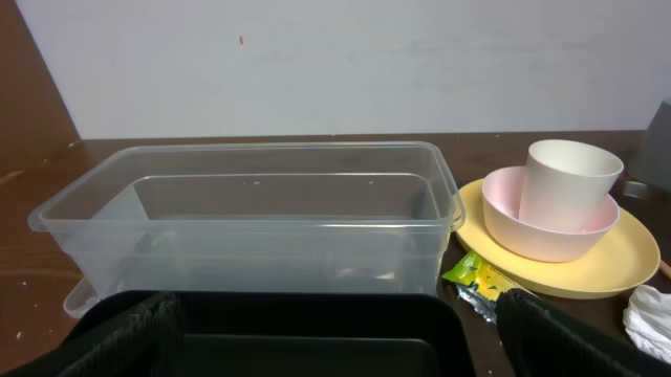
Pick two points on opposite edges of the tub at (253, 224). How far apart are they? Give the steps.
True size: about 30.9 cm
Edge pixels: (28, 223), (460, 217)
Size in the image = sqrt((460 - 28)^2 + (223 - 217)^2) = 432 px
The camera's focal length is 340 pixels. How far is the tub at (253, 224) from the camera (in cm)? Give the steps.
Depth = focal length * true size / size in the image = 340 * 30.9 / 432 = 24.3 cm
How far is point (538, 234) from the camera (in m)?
0.294
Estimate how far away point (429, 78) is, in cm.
55.5
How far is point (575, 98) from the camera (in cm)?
55.5
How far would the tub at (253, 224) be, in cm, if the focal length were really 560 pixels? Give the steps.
Depth = focal length * true size / size in the image = 560 * 30.9 / 432 = 40.1 cm
